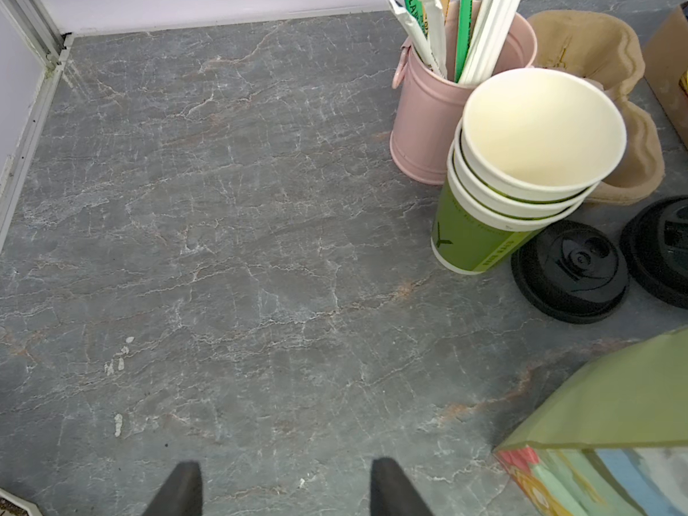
| point (x=605, y=7) z distance from camera | 20.8 inches. |
| dist point (x=22, y=11) to point (x=651, y=231) | 29.5 inches. |
| point (x=494, y=290) distance from lens | 14.6 inches. |
| point (x=110, y=322) depth value | 13.2 inches. |
| point (x=366, y=239) compared to point (x=286, y=378), nearer | Point (x=286, y=378). |
